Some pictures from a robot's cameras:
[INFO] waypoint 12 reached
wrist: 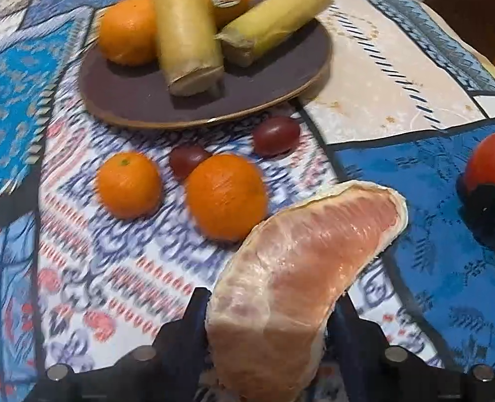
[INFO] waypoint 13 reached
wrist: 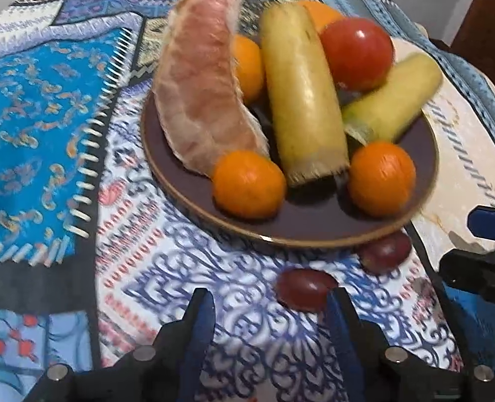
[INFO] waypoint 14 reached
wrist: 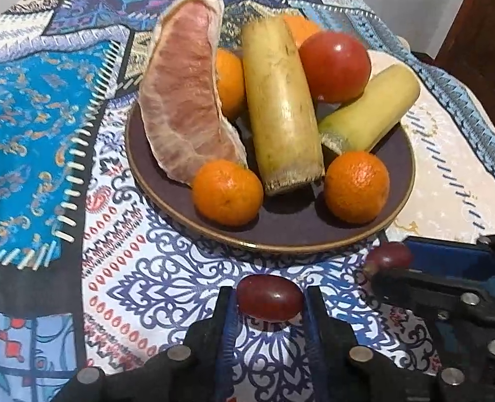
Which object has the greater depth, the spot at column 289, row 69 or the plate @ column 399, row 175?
the plate @ column 399, row 175

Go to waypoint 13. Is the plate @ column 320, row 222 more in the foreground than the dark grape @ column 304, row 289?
no

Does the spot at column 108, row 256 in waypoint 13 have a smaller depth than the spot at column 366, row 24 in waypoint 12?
yes

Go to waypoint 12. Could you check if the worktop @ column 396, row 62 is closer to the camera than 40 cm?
yes

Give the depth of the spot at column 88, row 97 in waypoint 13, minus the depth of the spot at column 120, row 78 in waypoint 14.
-4.3 cm

